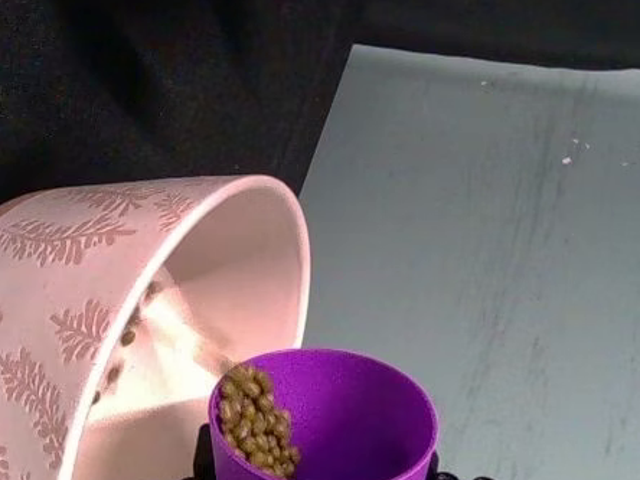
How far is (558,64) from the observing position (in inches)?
26.49

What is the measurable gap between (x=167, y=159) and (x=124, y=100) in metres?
0.041

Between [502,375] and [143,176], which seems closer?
[143,176]

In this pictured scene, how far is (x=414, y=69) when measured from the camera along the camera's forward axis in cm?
76.1

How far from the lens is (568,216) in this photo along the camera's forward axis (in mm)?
659

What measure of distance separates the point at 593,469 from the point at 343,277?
0.321 metres

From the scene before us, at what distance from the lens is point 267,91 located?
0.320m

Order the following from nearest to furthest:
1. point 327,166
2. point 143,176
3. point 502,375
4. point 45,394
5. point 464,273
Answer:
point 45,394 → point 143,176 → point 502,375 → point 464,273 → point 327,166

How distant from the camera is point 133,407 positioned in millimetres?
221

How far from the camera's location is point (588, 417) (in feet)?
1.944

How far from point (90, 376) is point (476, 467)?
1.880 ft

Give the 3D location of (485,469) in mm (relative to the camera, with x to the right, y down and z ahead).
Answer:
(168, 235, 598)

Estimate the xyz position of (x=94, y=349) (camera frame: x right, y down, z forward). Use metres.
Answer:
(-0.045, 0.022, 0.109)

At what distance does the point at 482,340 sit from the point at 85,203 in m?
0.557

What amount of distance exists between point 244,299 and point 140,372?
53 mm

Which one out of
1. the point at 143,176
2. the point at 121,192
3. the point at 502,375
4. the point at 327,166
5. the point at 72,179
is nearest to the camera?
the point at 121,192

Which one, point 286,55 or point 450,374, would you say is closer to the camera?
point 286,55

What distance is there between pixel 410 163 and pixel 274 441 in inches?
23.77

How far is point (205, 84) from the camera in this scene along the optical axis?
0.260 metres

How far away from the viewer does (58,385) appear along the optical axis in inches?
4.29

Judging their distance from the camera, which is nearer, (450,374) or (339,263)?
(450,374)

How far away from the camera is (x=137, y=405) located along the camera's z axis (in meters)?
0.222

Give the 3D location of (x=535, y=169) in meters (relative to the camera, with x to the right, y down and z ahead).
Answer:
(0.251, -0.083, 0.685)
